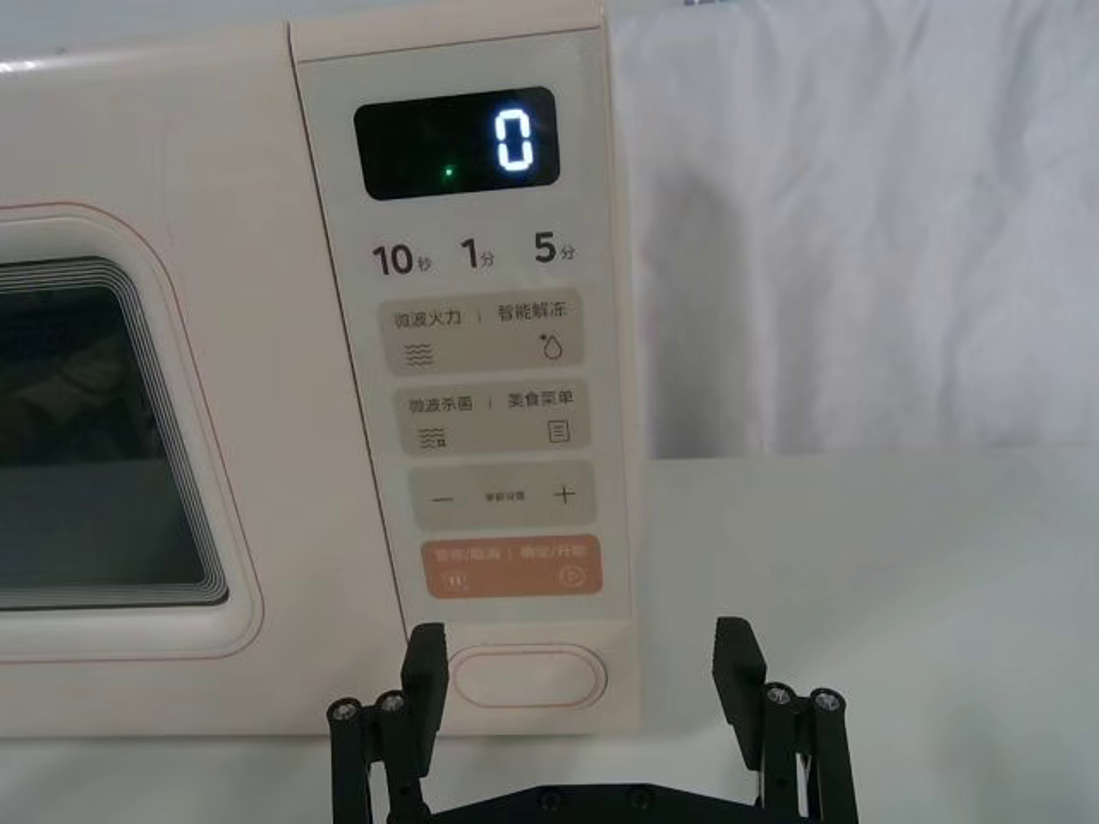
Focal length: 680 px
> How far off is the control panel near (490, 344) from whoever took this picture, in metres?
around 0.195 metres
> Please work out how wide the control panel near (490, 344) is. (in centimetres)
around 8.0 centimetres
